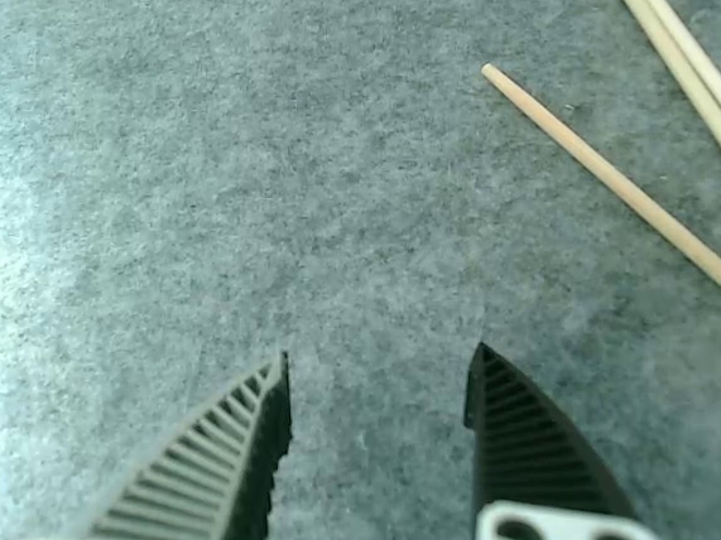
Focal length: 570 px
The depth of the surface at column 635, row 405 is 14 cm.
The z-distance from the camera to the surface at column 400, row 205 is 17 cm.
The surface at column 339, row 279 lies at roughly 17 cm from the camera.
